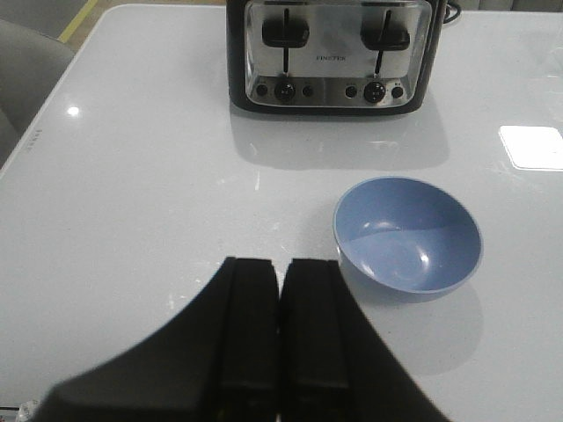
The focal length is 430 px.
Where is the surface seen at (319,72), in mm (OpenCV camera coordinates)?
(47, -149, 543)

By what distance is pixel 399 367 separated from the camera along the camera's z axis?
0.075m

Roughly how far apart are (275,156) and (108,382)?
48.5 centimetres

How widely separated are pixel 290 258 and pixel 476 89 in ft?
1.336

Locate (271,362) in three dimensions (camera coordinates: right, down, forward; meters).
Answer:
(-0.002, 0.030, 0.076)

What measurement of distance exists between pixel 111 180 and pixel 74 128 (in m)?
0.120

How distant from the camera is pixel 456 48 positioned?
0.718m

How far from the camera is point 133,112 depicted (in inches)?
23.66

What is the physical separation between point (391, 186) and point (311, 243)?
102 mm

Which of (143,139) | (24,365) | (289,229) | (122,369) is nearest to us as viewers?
(122,369)

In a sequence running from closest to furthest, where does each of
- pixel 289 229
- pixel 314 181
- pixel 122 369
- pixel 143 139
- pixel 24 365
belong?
pixel 122 369
pixel 24 365
pixel 289 229
pixel 314 181
pixel 143 139

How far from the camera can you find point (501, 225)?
1.543ft

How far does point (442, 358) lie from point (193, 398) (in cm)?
36.3

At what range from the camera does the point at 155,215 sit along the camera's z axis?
475mm

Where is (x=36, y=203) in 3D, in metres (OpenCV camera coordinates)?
(-0.275, 0.014, 0.486)

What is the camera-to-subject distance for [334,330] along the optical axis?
85 mm

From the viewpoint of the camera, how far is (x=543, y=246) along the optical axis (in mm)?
451

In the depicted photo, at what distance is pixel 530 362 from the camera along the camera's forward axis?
0.368 meters

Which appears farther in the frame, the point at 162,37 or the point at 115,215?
the point at 162,37

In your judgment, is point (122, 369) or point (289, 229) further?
point (289, 229)

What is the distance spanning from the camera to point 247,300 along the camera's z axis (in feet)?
0.312

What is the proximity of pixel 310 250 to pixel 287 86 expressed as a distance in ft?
0.728

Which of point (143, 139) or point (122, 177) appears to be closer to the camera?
point (122, 177)
